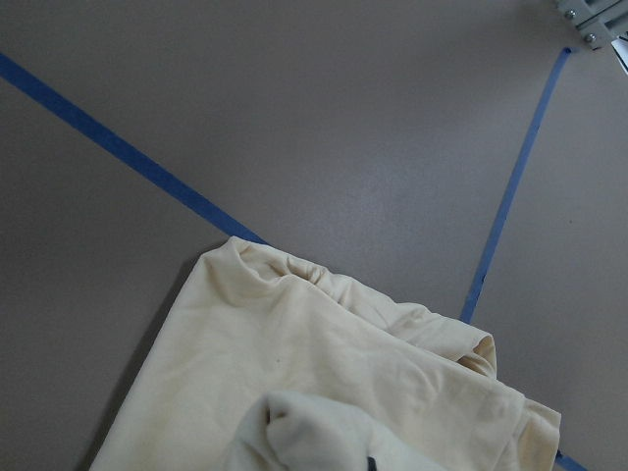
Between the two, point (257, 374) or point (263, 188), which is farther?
point (263, 188)

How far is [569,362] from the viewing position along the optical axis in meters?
0.371

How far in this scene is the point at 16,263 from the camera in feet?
0.692

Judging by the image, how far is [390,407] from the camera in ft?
0.885

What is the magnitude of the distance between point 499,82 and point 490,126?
4.6 cm

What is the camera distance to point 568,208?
403 mm

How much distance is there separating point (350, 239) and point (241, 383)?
113 millimetres

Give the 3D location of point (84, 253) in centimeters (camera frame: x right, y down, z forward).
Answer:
(-11.3, 0.8, 22.5)

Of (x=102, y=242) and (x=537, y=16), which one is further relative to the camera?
(x=537, y=16)

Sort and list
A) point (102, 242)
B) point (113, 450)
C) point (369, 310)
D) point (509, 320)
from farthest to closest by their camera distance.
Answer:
point (509, 320) → point (369, 310) → point (102, 242) → point (113, 450)

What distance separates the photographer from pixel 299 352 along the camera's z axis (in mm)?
256

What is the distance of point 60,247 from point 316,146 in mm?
159

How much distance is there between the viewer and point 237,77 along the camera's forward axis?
0.279 metres

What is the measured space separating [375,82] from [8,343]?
0.888ft

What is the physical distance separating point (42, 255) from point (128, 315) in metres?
0.049

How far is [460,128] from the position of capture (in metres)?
0.358

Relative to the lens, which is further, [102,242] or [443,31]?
[443,31]

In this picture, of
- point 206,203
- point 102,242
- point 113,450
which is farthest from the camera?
point 206,203

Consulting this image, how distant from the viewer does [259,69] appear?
286 millimetres

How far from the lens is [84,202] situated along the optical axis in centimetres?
22.8

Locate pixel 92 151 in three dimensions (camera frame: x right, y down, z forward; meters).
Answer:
(-0.114, -0.044, 0.234)

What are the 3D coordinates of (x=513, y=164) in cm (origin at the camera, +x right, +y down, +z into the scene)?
(16.6, -6.1, 37.9)

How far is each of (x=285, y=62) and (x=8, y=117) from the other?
0.160 metres
